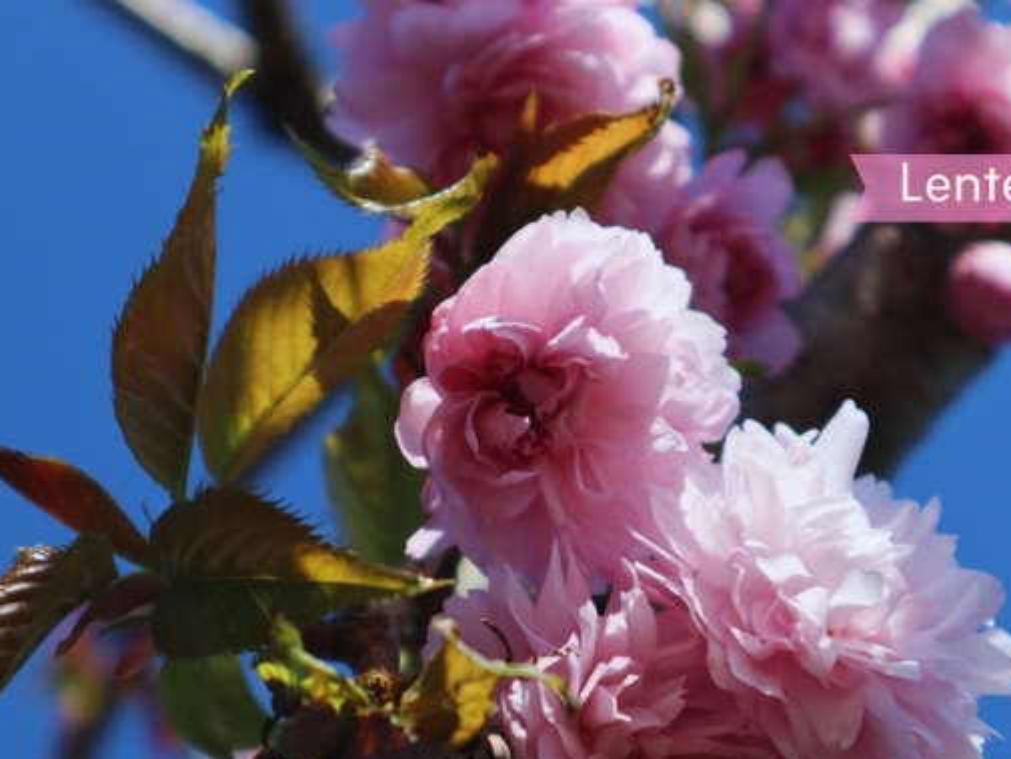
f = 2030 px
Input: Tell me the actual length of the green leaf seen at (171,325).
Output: About 58 mm
